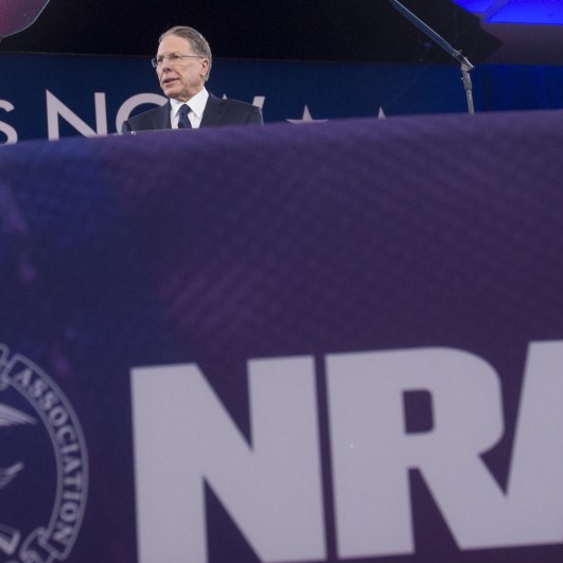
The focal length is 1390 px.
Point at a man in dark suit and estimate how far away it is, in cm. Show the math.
Pixel: (189, 88)
Edge pixels: (159, 37), (213, 126)
Apparent size = √((213 − 159)² + (126 − 37)²) = 104 px
Actual size ≈ 34.2 cm
Distance = focal length × actual size ÷ apparent size = 1390 × 34.2 ÷ 104 = 457.1 cm
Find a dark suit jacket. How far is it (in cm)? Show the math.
Pixel: (209, 120)
Edge pixels: (122, 124), (261, 110)
Apparent size = √((261 − 122)² + (124 − 110)²) = 140 px
Actual size ≈ 45.6 cm
Distance = focal length × actual size ÷ apparent size = 1390 × 45.6 ÷ 140 = 452.7 cm
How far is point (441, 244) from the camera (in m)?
2.52
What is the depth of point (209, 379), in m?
2.49
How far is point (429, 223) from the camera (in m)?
2.52
